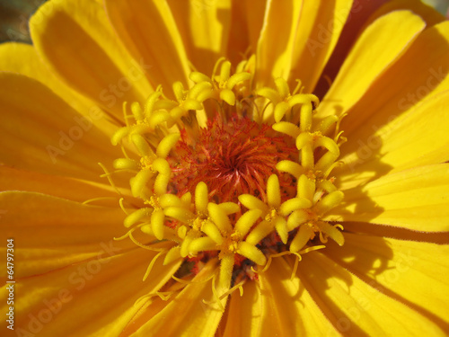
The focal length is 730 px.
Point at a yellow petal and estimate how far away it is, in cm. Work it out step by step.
Pixel: (372, 56)
Endpoints: (321, 114), (411, 13)
Span in pixels = √((411 − 321)² + (114 − 13)²) = 135 px
Actual span ≈ 1.4 cm
Depth = focal length × actual span ÷ span in pixels = 730 × 1.4 ÷ 135 = 7.6 cm
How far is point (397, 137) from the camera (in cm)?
7.5
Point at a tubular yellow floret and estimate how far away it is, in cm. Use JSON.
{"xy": [273, 190], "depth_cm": 7.0}
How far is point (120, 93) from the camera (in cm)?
8.0
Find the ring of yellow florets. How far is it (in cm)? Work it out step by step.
Pixel: (250, 210)
Endpoints: (111, 140), (341, 199)
Span in pixels = √((341 − 111)² + (199 − 140)²) = 237 px
Actual span ≈ 2.3 cm
Depth = focal length × actual span ÷ span in pixels = 730 × 2.3 ÷ 237 = 7.1 cm
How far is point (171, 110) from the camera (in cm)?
7.6
